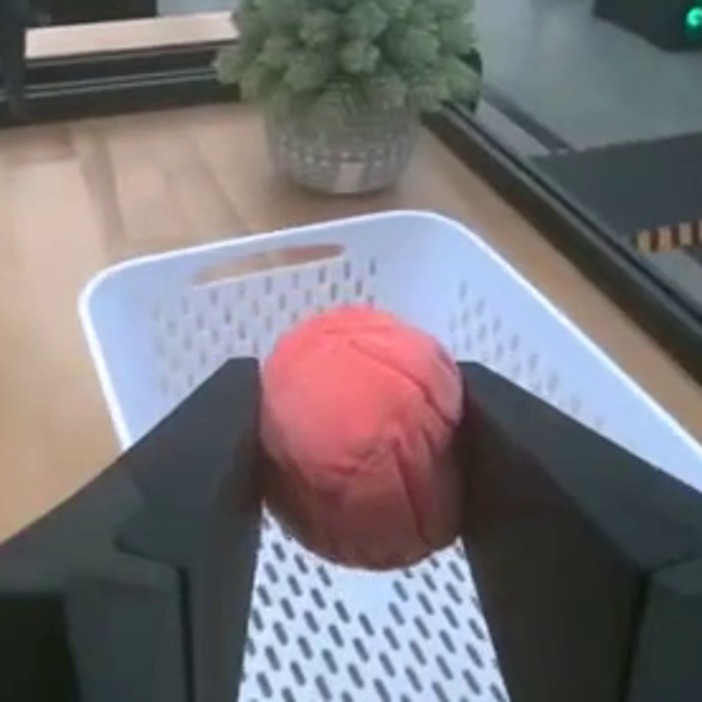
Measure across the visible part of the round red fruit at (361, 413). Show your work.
Physical span ~ 3.3 cm
Edges: (361, 305), (361, 566)
Apparent span = 566 - 305 = 261 px
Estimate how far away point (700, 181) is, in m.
2.305
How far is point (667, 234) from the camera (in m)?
2.076
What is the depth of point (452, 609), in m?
0.282
